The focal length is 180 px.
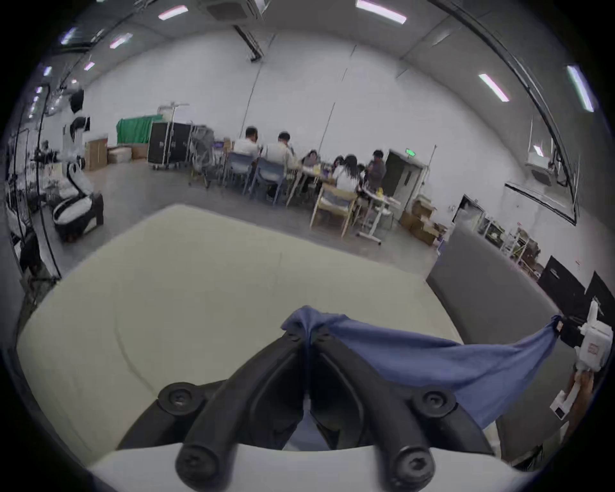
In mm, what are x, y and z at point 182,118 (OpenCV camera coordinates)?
(-4463, -4565, 4377)

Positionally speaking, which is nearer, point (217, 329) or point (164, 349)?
point (164, 349)

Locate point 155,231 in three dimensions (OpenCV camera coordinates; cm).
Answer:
(-84.0, -8.5, 77.6)

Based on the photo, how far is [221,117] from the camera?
14.786ft

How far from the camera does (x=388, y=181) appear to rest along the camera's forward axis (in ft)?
19.376

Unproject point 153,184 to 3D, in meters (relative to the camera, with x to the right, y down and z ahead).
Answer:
(-2.992, -1.205, 2.552)

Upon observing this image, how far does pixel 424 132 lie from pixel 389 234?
399.9cm

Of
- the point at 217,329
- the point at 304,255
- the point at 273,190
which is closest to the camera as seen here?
the point at 217,329

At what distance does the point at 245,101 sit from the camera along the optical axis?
4.276 metres

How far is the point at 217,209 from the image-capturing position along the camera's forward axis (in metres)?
2.388

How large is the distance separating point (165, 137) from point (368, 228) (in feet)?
17.573

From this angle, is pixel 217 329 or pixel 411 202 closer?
pixel 217 329

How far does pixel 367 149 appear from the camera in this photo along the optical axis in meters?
4.924

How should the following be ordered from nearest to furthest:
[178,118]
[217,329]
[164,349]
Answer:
1. [164,349]
2. [217,329]
3. [178,118]

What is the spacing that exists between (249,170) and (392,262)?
278.4cm

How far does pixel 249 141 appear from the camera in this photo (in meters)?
2.594

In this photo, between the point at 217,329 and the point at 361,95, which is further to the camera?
the point at 361,95

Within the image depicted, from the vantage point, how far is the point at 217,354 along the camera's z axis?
418 millimetres

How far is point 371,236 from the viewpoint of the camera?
307.9 cm

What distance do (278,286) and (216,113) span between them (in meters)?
6.492

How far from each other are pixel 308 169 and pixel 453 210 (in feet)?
20.237

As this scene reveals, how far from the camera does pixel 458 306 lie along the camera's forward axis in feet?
2.707

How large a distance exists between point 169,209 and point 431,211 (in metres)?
6.580
